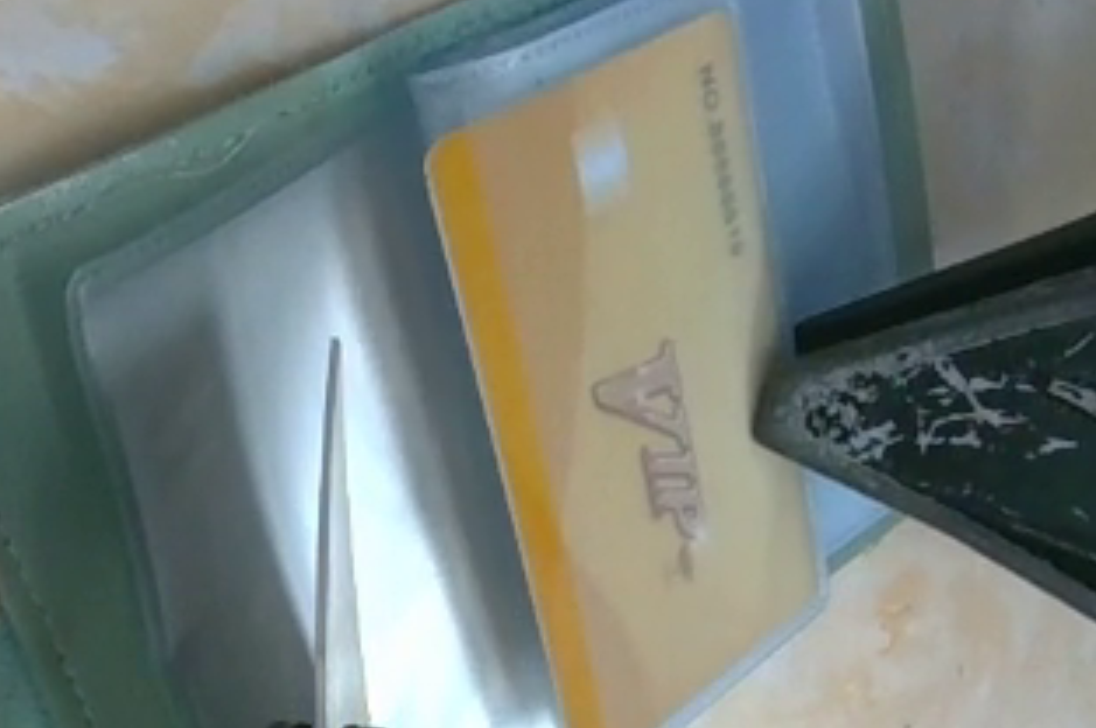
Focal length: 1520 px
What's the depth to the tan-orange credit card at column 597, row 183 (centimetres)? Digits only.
19.4
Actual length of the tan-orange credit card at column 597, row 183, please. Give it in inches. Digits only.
3.4
